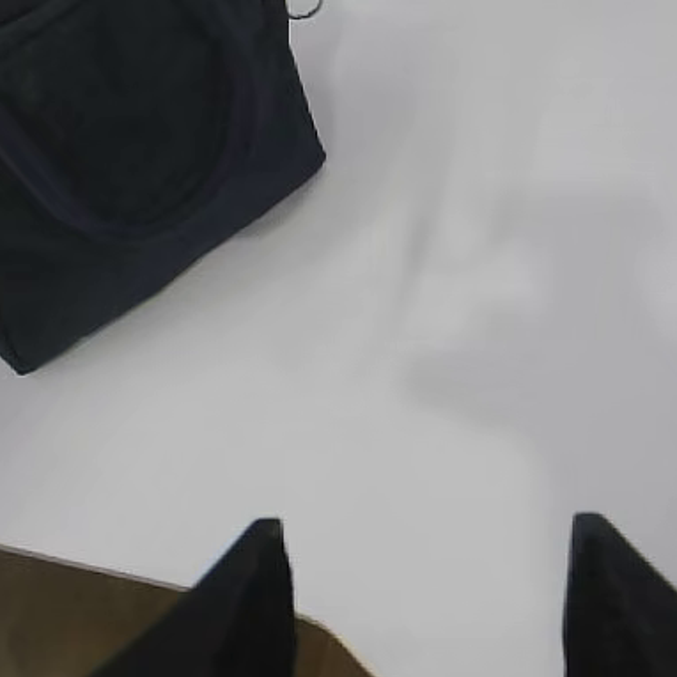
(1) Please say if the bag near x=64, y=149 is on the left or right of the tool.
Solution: left
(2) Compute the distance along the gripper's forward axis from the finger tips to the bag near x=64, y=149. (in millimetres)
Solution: 298 mm
